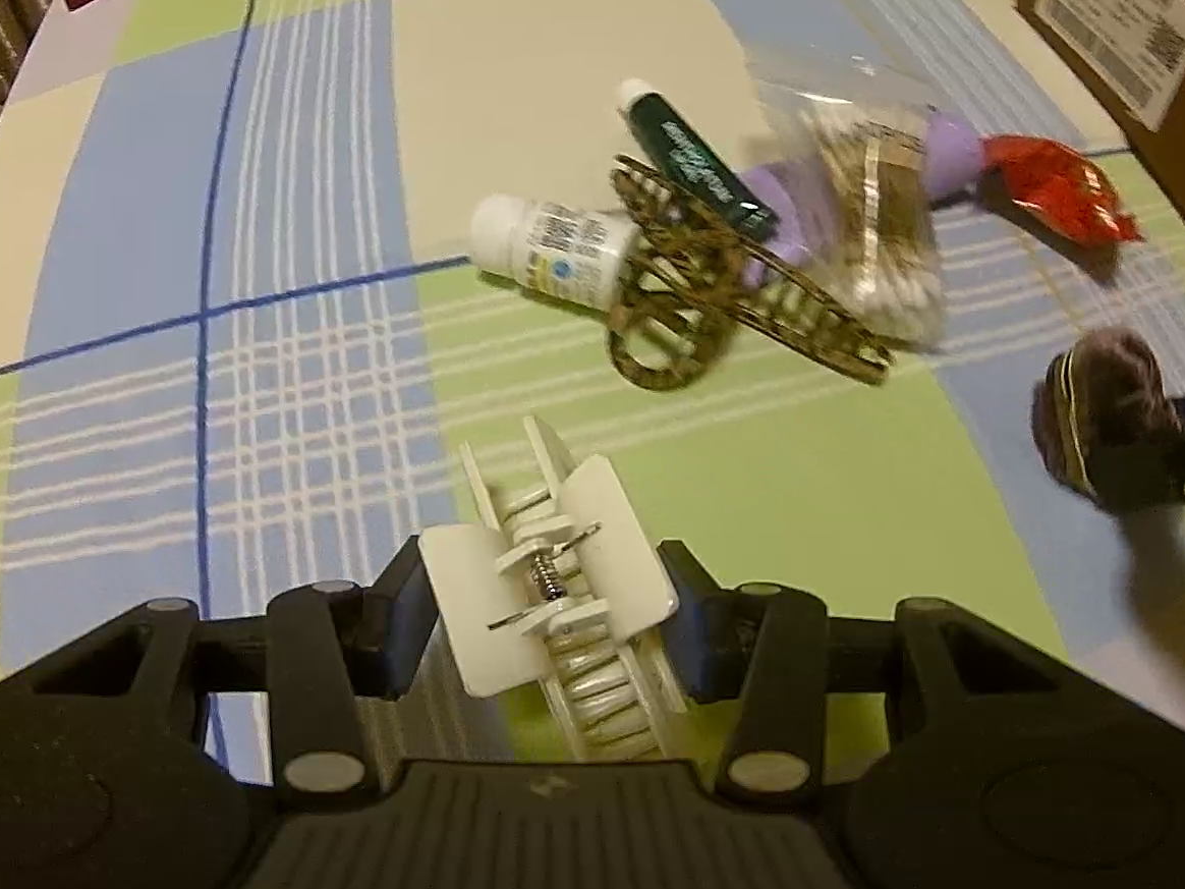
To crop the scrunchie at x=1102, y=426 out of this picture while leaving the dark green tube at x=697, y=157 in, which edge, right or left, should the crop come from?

Right

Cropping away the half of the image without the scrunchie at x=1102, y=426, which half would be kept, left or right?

Right

